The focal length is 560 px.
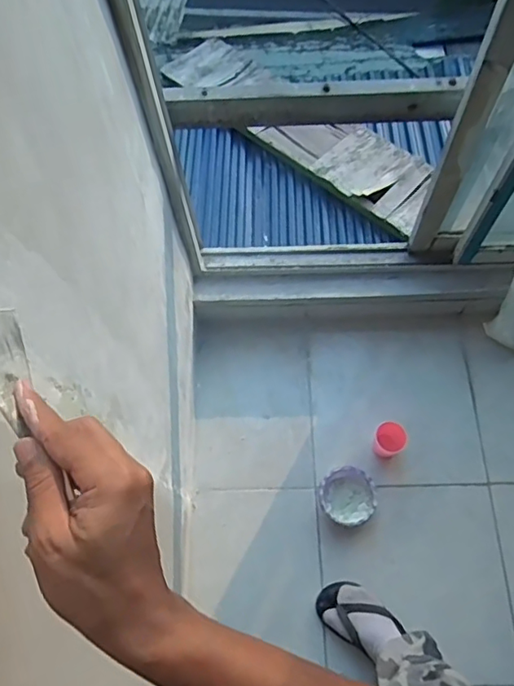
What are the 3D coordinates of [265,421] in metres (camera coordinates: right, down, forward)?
(0.022, 0.196, 1.394)

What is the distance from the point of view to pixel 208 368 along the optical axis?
142.4cm

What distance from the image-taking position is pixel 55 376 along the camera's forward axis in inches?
20.10

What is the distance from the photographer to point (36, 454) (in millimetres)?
319

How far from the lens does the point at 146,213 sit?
2.915ft

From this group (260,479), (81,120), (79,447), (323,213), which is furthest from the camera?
(323,213)

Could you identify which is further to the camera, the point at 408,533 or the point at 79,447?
the point at 408,533

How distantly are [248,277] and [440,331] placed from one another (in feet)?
1.692

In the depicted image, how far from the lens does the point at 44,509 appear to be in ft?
1.001

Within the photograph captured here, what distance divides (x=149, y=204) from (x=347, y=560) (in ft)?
2.858

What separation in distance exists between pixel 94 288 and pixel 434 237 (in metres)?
0.959

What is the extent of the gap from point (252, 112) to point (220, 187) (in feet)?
5.237

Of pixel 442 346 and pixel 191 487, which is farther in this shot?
pixel 442 346

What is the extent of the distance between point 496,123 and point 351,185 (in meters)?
1.552

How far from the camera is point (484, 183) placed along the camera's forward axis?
3.630 feet

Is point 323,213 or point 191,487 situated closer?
point 191,487

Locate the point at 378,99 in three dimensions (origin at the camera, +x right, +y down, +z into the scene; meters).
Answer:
(0.220, -0.440, 0.997)

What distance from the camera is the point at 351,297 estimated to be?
1426mm

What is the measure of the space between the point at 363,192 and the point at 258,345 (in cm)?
133.7

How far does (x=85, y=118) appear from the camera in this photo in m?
0.614

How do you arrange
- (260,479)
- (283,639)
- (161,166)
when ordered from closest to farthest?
(161,166) → (283,639) → (260,479)

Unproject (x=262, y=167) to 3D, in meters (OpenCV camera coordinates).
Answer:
(0.027, -0.839, 2.633)

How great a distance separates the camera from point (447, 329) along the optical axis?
144.1cm
